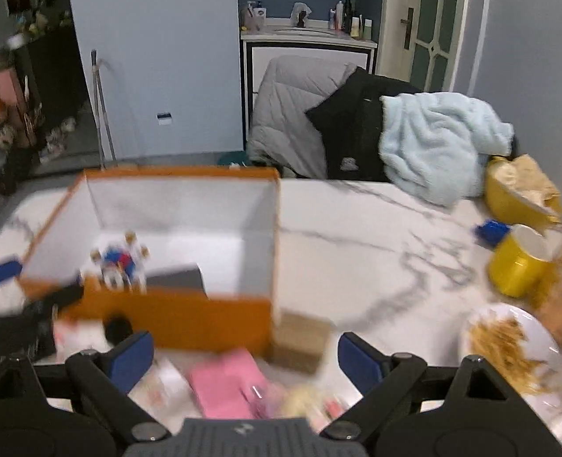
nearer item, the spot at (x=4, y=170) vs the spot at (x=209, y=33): The spot at (x=209, y=33).
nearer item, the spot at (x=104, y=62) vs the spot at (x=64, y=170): The spot at (x=104, y=62).
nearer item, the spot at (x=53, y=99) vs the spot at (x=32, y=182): The spot at (x=32, y=182).
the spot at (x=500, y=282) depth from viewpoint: 0.43 metres.
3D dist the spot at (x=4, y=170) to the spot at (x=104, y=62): 1.26 metres.
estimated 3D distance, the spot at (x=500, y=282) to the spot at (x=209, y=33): 1.71 metres.
